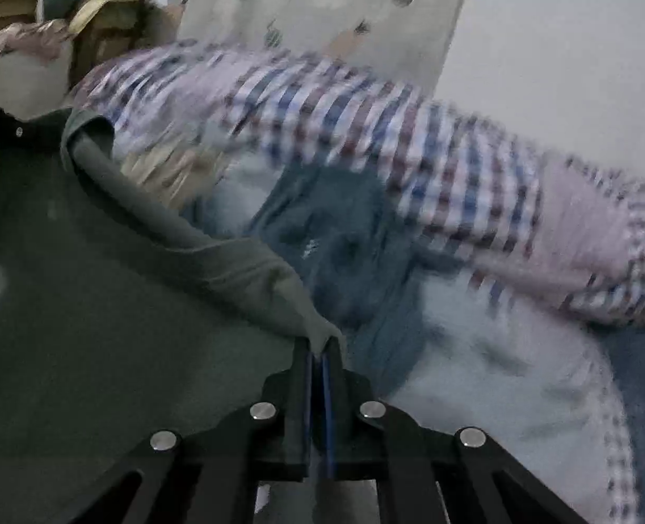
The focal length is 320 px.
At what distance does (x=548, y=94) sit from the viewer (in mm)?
714

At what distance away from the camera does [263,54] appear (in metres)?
0.676

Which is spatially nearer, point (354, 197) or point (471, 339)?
point (471, 339)

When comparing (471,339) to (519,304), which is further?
(519,304)

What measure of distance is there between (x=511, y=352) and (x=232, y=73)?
0.726 metres

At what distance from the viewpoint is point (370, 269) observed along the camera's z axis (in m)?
0.406

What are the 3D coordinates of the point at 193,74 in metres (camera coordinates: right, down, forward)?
(-0.305, -0.445, 0.633)

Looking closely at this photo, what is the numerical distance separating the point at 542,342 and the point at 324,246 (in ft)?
1.335

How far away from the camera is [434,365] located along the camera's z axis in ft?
1.148

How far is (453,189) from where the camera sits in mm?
519

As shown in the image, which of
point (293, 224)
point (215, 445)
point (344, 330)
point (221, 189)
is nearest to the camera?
point (215, 445)

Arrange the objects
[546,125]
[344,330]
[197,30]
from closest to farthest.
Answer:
[344,330] → [546,125] → [197,30]

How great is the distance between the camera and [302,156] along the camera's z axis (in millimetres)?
588

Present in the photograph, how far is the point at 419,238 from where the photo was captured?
0.529 meters

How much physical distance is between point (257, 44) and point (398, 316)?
1097 millimetres

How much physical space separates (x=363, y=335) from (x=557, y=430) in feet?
0.973

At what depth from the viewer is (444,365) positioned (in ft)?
1.155

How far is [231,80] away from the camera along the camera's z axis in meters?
0.583

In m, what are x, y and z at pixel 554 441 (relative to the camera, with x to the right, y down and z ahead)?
(0.291, 0.223, 0.280)

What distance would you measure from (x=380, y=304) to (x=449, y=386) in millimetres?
127

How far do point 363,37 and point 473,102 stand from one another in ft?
1.323

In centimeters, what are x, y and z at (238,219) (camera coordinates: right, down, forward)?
(-12.4, -6.3, 46.5)
